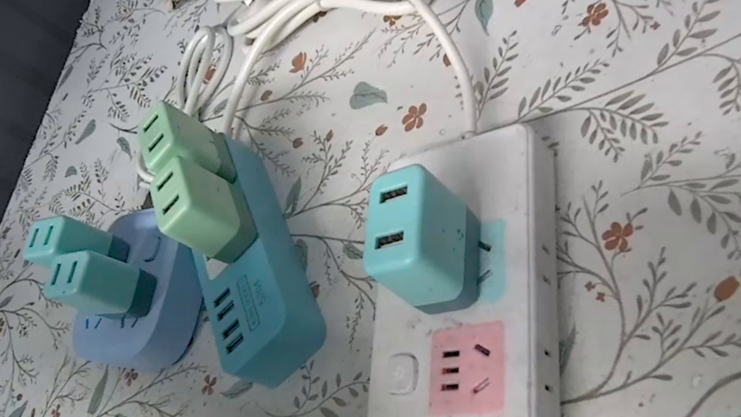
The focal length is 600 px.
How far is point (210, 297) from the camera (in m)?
0.339
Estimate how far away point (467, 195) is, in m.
0.263
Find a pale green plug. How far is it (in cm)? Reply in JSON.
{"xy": [199, 204], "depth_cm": 30.1}
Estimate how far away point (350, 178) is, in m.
0.353
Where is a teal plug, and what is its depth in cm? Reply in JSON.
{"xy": [424, 229], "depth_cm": 21.2}
